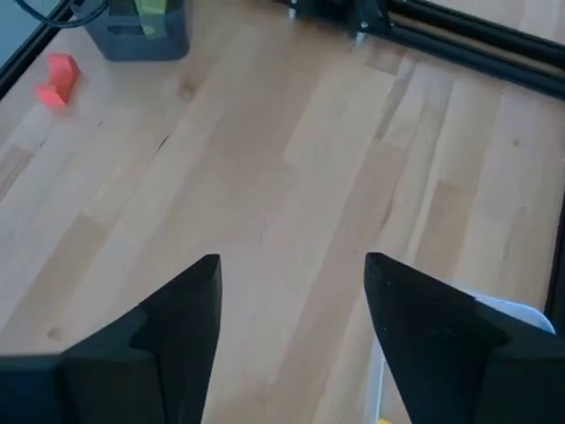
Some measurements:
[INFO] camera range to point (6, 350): 37.5 cm.
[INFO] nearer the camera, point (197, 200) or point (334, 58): Point (197, 200).
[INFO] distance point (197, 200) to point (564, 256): 42.2 cm.
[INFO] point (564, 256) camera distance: 44.8 cm.
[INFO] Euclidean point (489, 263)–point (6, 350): 53.1 cm.
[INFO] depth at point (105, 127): 47.7 cm.
